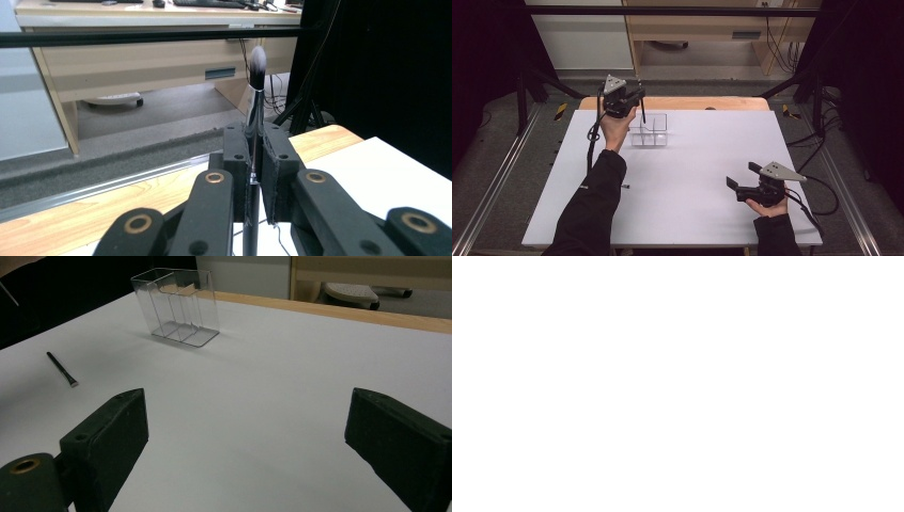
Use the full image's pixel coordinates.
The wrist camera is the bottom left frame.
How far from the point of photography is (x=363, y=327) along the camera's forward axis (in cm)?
36.6

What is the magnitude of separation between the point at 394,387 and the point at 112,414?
295 millimetres

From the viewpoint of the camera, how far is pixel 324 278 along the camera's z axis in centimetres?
133.6

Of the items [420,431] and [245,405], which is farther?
[245,405]

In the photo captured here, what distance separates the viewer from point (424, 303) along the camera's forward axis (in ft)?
5.277

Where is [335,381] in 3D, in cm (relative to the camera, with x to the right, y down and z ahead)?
(13.3, -0.3, 28.0)

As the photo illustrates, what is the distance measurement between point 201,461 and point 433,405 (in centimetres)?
24.2

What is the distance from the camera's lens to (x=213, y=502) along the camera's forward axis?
0.621 ft

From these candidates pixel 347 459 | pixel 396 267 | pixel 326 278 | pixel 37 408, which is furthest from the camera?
pixel 326 278

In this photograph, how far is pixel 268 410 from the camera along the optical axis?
0.258 m

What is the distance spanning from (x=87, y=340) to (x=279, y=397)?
39.3 centimetres

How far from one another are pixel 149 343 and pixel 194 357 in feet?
0.342

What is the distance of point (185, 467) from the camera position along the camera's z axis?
0.217 metres

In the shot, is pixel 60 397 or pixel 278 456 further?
pixel 60 397

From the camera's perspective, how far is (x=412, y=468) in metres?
0.069

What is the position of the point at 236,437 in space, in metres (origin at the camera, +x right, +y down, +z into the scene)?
(0.011, 0.055, 0.235)

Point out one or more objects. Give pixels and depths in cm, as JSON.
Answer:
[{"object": "small dark pencil-like stick", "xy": [62, 369], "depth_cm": 36.8}]

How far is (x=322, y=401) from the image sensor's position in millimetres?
258
